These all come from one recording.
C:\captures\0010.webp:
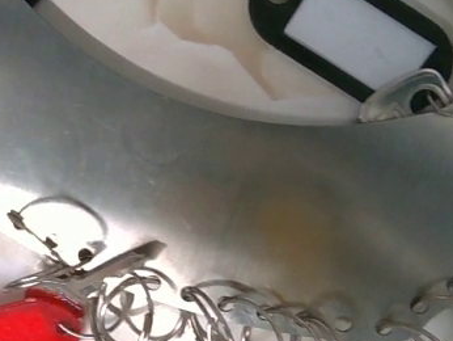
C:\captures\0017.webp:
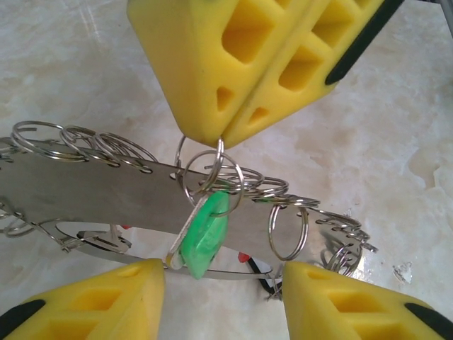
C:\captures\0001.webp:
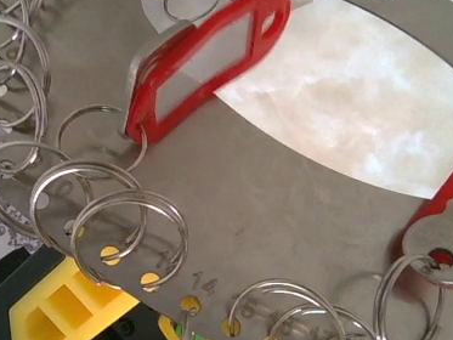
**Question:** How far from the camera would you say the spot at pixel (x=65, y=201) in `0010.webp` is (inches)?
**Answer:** 5.3

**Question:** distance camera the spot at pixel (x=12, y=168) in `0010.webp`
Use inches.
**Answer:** 5.3

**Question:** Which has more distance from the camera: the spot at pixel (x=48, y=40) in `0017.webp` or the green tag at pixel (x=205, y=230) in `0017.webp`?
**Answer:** spot at pixel (x=48, y=40) in `0017.webp`

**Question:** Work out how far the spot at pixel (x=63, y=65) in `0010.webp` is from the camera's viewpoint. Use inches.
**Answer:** 5.1

